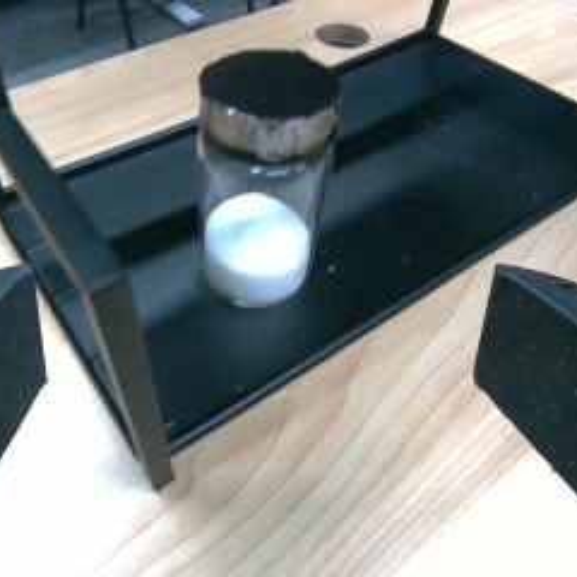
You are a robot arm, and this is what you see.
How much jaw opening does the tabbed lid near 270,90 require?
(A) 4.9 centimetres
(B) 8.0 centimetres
(A) 4.9 centimetres

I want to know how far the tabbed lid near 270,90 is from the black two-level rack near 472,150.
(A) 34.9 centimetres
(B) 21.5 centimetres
(B) 21.5 centimetres

